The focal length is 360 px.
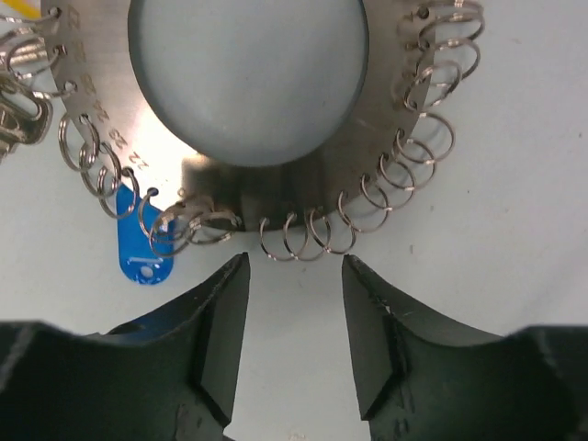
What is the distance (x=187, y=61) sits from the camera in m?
0.137

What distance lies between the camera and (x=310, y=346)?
0.582 feet

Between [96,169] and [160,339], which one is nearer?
[160,339]

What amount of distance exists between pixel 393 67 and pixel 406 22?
0.017 metres

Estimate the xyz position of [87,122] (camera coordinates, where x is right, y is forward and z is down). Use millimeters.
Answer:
(-81, 137, -39)

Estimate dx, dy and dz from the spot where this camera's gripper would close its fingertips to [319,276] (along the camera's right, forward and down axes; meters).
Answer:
(0.011, 0.017, 0.008)

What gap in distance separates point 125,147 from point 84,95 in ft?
0.078

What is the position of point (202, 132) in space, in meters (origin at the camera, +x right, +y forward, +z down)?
(-0.039, 0.145, -0.036)

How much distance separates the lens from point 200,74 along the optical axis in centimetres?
13.9

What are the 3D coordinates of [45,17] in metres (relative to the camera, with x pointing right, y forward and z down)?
(-0.090, 0.127, -0.073)

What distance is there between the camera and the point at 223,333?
0.334 ft

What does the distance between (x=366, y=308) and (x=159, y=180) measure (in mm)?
96

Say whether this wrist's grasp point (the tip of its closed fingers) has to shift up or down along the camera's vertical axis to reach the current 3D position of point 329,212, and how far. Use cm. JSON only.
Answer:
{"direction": "up", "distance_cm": 2.1}

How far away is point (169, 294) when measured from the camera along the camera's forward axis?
0.540 feet

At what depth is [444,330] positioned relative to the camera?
74 mm

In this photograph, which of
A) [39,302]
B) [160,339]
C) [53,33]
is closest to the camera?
[160,339]

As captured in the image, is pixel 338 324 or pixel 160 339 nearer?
pixel 160 339

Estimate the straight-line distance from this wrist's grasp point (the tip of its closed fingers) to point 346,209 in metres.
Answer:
0.033

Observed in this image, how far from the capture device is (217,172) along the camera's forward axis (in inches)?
5.77

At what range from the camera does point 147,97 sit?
0.455ft

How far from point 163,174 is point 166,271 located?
0.044m

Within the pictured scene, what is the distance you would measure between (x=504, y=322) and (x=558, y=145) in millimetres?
90

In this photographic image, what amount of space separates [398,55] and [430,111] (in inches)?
1.05

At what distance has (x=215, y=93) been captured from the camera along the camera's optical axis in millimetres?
141

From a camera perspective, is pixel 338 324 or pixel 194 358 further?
pixel 338 324

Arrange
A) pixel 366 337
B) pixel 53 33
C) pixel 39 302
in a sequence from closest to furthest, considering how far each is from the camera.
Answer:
pixel 366 337
pixel 53 33
pixel 39 302

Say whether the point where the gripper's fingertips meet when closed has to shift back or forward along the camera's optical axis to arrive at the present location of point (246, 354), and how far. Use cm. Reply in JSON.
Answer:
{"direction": "forward", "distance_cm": 2.7}
